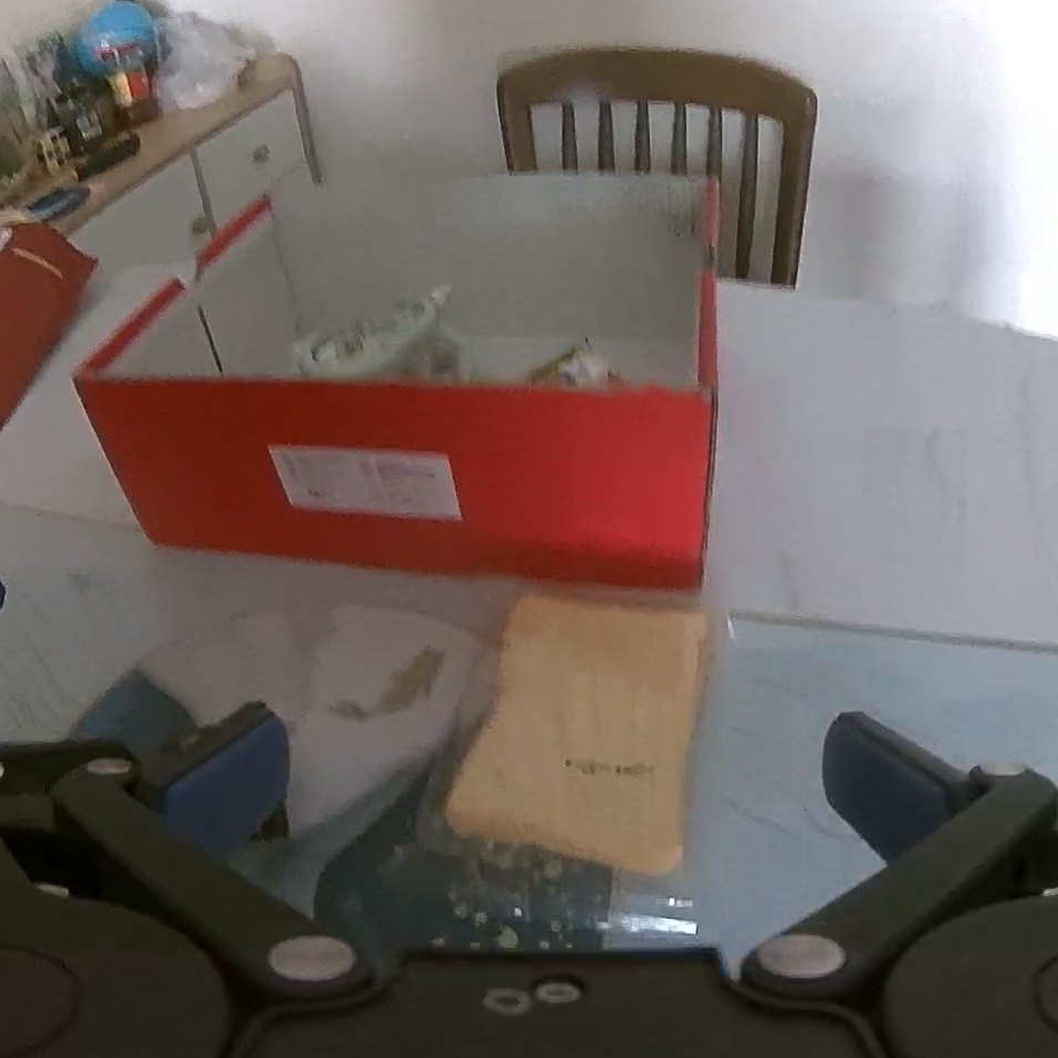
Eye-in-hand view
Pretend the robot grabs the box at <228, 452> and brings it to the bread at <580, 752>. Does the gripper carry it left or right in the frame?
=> Right
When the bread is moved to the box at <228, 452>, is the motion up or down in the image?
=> Up
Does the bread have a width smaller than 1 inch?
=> Nope
